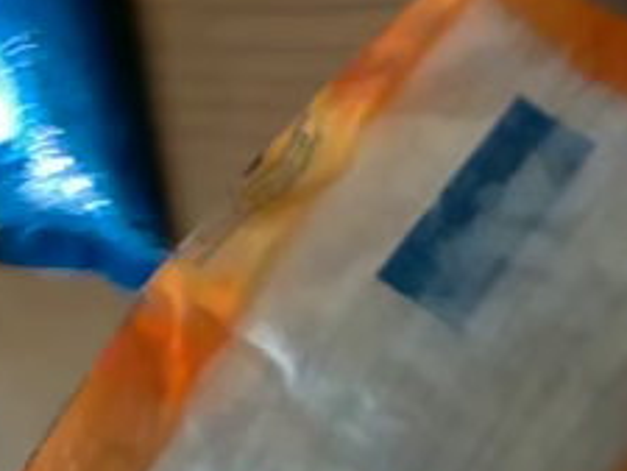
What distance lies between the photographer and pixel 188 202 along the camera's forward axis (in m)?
0.187

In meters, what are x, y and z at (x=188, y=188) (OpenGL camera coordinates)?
(-0.026, 0.009, -0.186)

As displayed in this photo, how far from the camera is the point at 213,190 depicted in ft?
0.586

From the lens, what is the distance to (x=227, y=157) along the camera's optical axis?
171mm

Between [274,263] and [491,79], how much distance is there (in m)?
0.021

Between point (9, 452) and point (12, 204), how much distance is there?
0.192 m

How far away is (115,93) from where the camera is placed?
182 millimetres

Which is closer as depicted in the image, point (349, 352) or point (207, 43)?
point (349, 352)

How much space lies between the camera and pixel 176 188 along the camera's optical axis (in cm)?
19.0

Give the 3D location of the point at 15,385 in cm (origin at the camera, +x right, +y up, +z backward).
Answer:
(-11.1, -5.6, -32.6)

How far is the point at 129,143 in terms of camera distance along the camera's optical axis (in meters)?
0.186

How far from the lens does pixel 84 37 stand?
17.6cm

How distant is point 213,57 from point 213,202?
0.095 feet

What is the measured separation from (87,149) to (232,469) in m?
0.134

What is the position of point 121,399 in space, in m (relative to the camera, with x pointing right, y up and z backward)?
(-0.014, -0.012, -0.063)

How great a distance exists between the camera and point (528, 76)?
0.067 meters

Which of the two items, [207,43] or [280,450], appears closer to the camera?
[280,450]

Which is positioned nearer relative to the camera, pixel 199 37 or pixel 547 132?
pixel 547 132

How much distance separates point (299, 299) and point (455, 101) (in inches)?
0.72

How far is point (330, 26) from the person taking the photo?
14.0 cm
